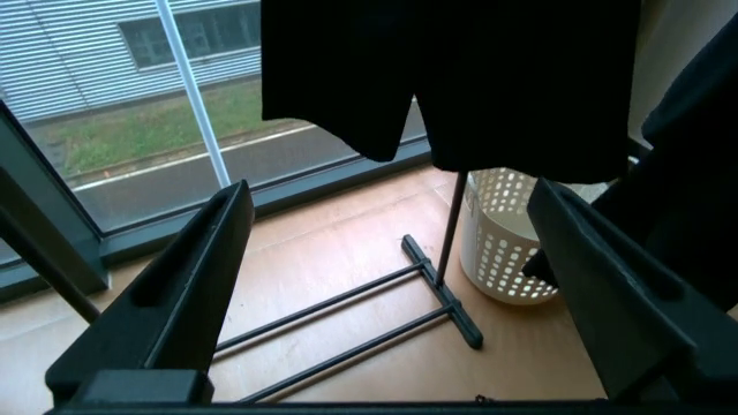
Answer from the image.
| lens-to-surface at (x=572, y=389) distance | 984 millimeters |
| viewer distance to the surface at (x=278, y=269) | 1253 millimeters |
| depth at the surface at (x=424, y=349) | 1056 millimeters |
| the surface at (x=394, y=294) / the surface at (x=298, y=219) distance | 477 millimeters |
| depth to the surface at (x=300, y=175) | 1467 millimeters |
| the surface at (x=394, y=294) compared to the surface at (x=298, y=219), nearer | the surface at (x=394, y=294) |
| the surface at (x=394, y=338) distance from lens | 1078 millimeters |
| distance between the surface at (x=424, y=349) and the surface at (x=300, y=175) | 789 millimeters |
